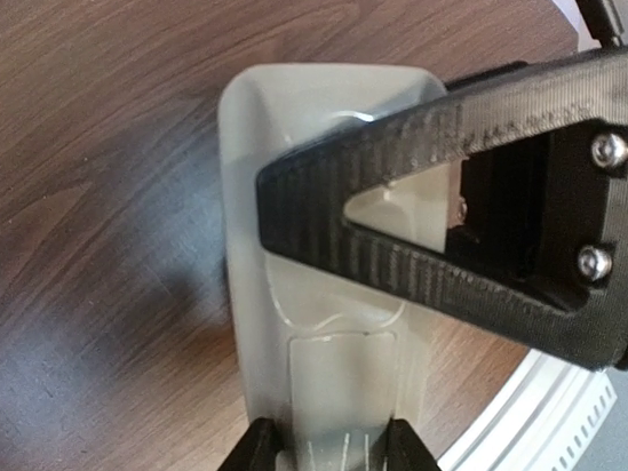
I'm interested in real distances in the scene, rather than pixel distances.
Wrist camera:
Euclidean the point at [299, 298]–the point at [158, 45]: 21.4 cm
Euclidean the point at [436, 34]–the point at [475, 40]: 4.0 cm
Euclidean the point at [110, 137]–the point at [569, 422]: 39.0 cm
